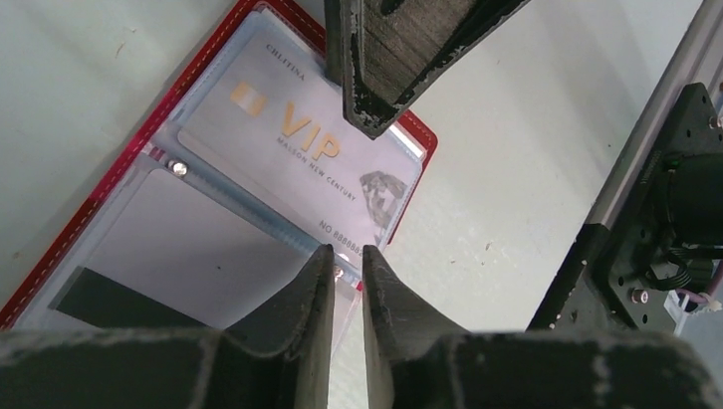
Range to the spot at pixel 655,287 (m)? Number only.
0.292

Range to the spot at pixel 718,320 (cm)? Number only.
36.4

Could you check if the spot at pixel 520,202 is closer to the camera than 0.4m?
yes

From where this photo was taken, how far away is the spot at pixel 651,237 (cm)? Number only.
29.1

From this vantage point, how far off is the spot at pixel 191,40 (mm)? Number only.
148

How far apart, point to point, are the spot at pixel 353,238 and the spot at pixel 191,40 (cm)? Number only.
9.3

